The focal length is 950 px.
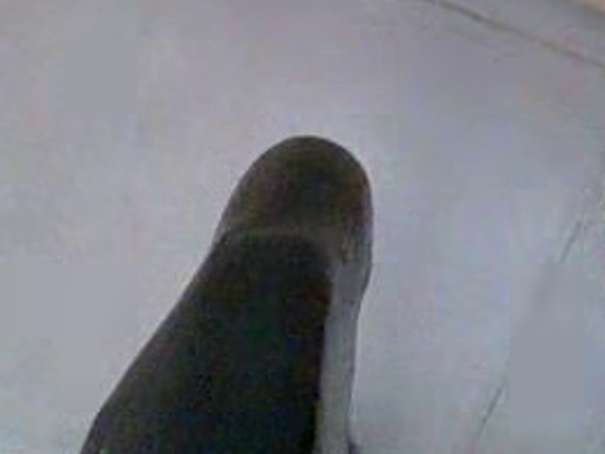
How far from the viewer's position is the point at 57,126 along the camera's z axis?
30.18 inches

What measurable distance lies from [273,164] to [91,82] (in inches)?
27.12

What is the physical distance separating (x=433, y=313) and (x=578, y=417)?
0.117m

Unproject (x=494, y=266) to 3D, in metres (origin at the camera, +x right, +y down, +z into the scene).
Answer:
(0.132, 0.026, 0.641)

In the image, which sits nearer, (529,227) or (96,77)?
(529,227)

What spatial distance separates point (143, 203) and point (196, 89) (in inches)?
3.83

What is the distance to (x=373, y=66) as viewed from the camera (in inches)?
26.55

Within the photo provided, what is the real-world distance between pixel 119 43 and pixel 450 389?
37.0cm

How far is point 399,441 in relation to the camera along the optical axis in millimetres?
660

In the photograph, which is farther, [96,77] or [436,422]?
[96,77]

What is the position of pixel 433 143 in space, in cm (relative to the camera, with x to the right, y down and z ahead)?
(9.4, -6.0, 65.8)

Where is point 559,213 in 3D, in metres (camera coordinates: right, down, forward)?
(0.174, -0.010, 0.627)

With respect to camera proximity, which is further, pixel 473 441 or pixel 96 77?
pixel 96 77

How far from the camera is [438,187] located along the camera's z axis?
65.6 cm

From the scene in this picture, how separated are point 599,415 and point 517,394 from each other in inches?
2.12

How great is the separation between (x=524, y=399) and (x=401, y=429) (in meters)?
0.088

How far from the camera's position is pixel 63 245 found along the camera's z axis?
0.759 m

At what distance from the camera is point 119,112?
74.7 centimetres

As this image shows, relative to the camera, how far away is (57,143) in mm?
766

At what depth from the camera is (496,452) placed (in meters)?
0.636

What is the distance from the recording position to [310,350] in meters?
0.067
